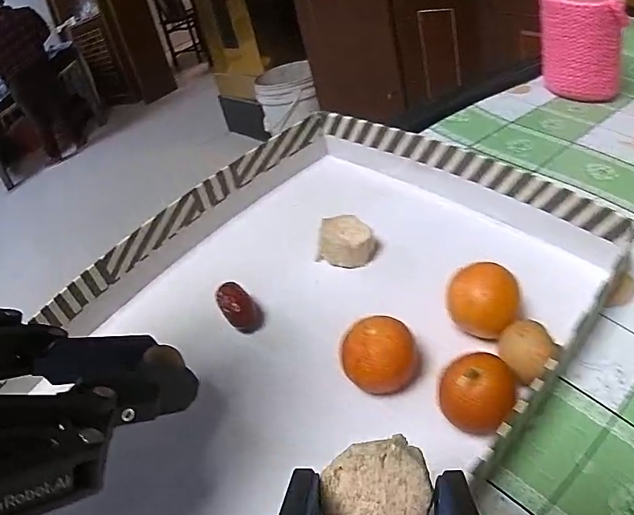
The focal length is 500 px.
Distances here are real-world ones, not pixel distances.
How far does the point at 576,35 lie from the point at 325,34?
4.291 feet

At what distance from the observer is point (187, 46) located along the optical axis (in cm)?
428.8

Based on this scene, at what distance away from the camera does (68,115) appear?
10.480 ft

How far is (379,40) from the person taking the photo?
1.388m

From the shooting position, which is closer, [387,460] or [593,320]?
[387,460]

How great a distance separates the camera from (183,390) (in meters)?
0.186

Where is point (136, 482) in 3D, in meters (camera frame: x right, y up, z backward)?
(-0.083, -0.095, -0.193)

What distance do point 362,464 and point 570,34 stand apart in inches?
16.29

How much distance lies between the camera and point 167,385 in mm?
178

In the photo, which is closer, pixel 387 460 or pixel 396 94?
pixel 387 460

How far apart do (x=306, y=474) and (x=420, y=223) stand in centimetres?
19.7

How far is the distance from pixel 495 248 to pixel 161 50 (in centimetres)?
381.0

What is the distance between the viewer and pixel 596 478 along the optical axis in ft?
0.499

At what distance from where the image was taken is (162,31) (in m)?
4.050

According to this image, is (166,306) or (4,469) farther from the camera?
(166,306)

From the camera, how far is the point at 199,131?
2.647m

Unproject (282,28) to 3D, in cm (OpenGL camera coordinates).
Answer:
(-16.8, 98.5, -195.1)
